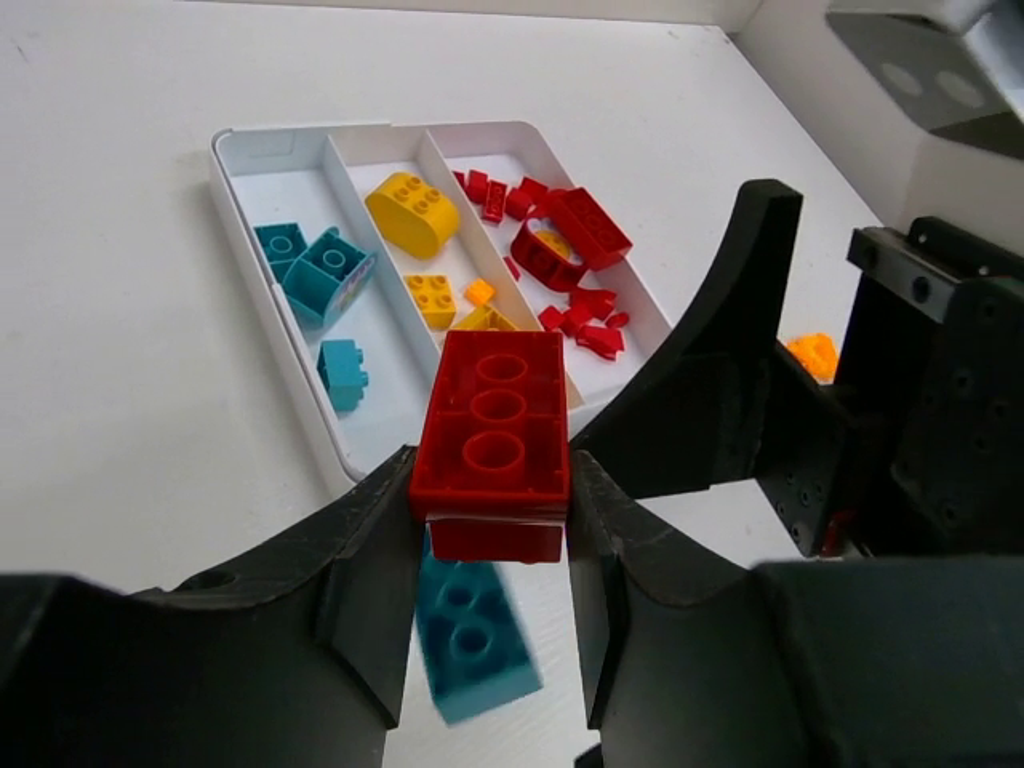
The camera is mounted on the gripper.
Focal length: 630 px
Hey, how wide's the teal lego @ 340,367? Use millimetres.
23 millimetres.
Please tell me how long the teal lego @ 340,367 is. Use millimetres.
42 millimetres.
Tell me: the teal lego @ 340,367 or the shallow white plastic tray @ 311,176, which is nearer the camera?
The teal lego.
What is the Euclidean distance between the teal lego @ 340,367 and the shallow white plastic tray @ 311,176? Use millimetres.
186 millimetres.
